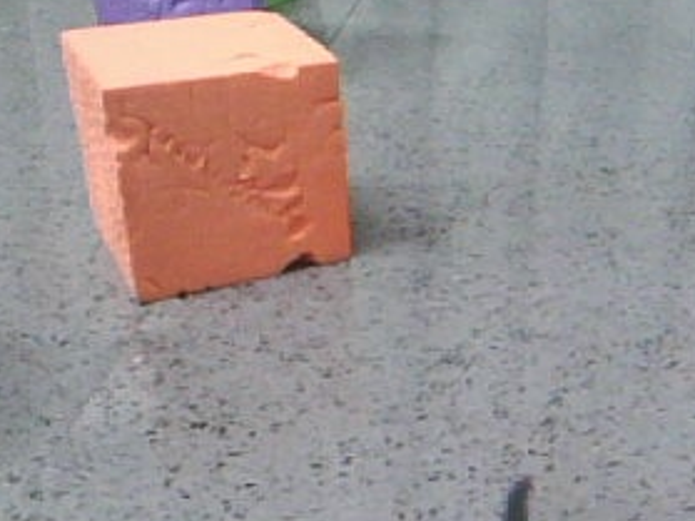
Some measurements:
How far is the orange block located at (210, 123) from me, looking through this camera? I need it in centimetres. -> 31.8 cm
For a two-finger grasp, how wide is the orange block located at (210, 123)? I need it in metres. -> 0.071 m
